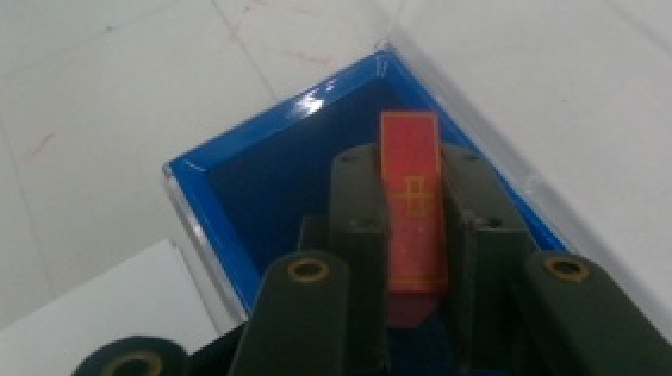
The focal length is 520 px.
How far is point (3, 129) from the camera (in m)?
0.190
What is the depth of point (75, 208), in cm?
17.3
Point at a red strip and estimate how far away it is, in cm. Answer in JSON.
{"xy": [411, 212], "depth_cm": 9.1}
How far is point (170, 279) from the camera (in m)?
0.158
